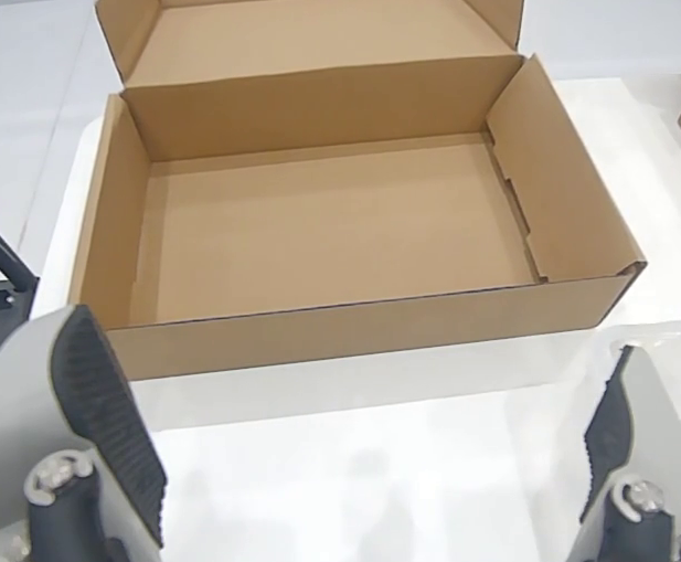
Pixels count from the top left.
The spot at pixel (x=572, y=60) has a depth from the camera of 128.2 centimeters.
The 3D distance between the spot at pixel (x=289, y=151) and the spot at pixel (x=426, y=214) comes to 12.3 centimeters.
The spot at pixel (x=71, y=138) is at a depth of 104.2 centimeters.
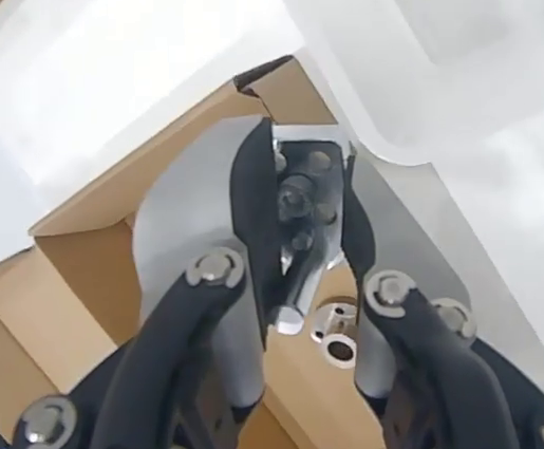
The spot at pixel (x=85, y=224) has a depth from the camera of 35.0 centimeters.
The 3D distance between the spot at pixel (x=37, y=5) and the spot at pixel (x=85, y=224) comes to 15.0 centimeters.
The spot at pixel (x=418, y=33) is at a depth of 24.8 centimeters.
